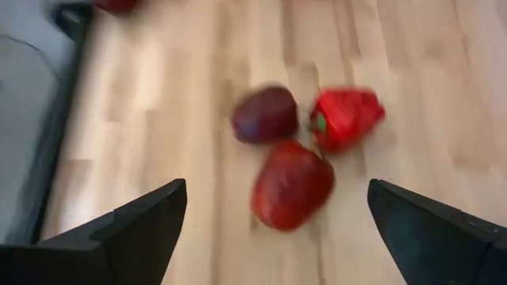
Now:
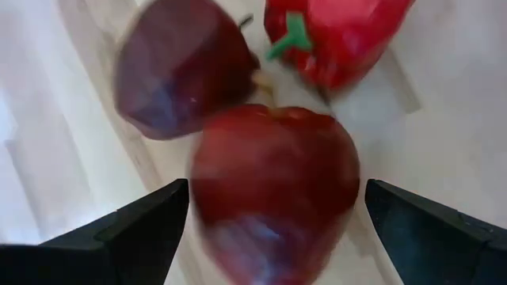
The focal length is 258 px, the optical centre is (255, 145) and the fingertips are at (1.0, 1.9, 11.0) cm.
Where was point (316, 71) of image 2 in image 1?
[323, 139]
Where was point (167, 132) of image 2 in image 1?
[247, 139]
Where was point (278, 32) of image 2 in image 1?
[314, 119]
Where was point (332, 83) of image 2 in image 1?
[328, 146]
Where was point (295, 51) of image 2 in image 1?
[318, 130]
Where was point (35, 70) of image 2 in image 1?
[182, 81]
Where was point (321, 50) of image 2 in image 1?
[328, 133]
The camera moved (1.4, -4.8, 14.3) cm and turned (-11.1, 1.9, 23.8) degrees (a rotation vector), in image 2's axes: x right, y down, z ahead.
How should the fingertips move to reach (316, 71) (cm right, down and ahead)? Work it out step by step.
In image 1: (323, 139)
Lens distortion: small
With the camera's turn undone = (323, 139) rotated by (11.1, -1.9, -23.8) degrees = (297, 64)
Disparity in x = 297 - 316 = -19 px
Pixels from centre = 297 - 255 = 42 px
Depth = (focal length * move right - pixels from centre * move ahead) / disparity = (258 * 1.4 - 42 * 14.3) / (-19) = (361.2 - 600.6) / (-19) = -239.4 / (-19) = 12.6 cm
Right of the camera = (x - centre x) * depth / focal length = (316 - 255) * 12.6 / 258 = 3.0 cm
Down from the camera = (y - centre y) * depth / focal length = (71 - 145) * 12.6 / 258 = -3.6 cm
Offset = (right, down, depth) - fingertips = (3.0, -3.6, 12.6) - (1.0, 1.9, 11.0) = (2.0, -5.5, 1.6) cm
Between the fingers? no
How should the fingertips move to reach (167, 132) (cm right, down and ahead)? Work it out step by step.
In image 1: (247, 139)
Lens distortion: small
With the camera's turn undone = (247, 139) rotated by (11.1, -1.9, -23.8) degrees = (226, 95)
Disparity in x = 226 - 167 = 59 px
Pixels from centre = 226 - 255 = -29 px
Depth = (focal length * move right - pixels from centre * move ahead) / disparity = (258 * 1.4 - (-29) * 14.3) / 59 = (361.2 - (-414.7)) / 59 = 775.9 / 59 = 13.2 cm
Right of the camera = (x - centre x) * depth / focal length = (167 - 255) * 13.2 / 258 = -4.5 cm
Down from the camera = (y - centre y) * depth / focal length = (132 - 145) * 13.2 / 258 = -0.7 cm
Offset = (right, down, depth) - fingertips = (-4.5, -0.7, 13.2) - (1.0, 1.9, 11.0) = (-5.5, -2.6, 2.2) cm
Between the fingers? no
